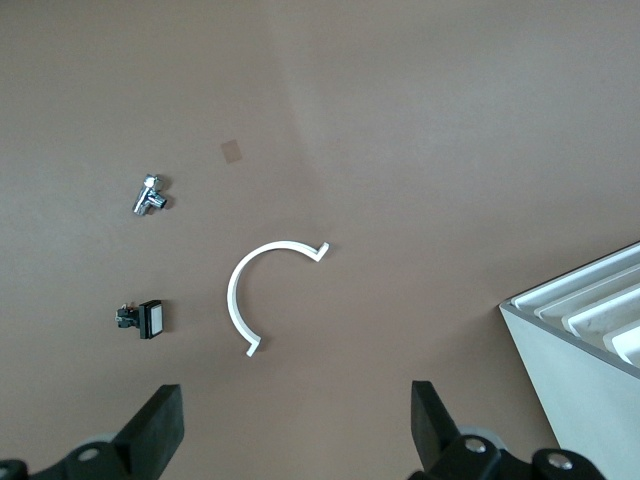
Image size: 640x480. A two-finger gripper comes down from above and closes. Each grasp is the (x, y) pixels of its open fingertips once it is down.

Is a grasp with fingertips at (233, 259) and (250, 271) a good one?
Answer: Yes

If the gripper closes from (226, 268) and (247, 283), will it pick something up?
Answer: Yes

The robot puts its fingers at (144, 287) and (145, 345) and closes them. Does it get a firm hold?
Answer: Yes

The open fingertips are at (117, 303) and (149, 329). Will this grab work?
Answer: No

